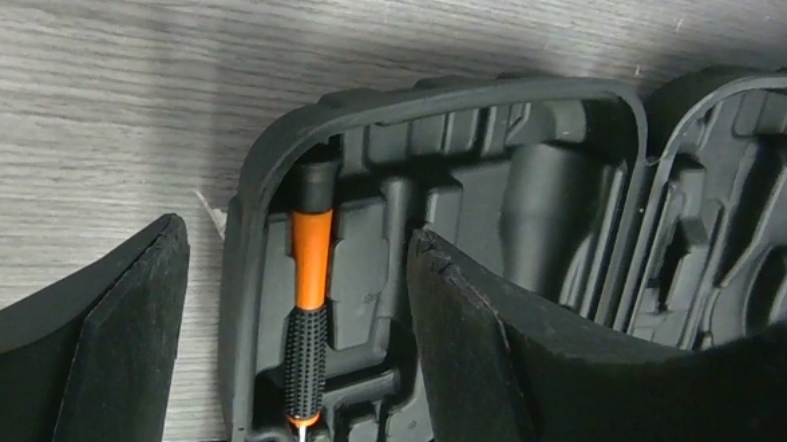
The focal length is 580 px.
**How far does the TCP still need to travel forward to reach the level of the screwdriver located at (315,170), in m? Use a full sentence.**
Counting only the direction the gripper points, the screwdriver located at (315,170) is ahead of the jaw tips by 0.015 metres.

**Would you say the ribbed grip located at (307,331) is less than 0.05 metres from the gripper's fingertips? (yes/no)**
yes

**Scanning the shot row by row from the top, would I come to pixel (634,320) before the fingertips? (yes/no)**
No.

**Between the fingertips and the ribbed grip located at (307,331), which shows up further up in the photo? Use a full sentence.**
The fingertips are further up in the photo.

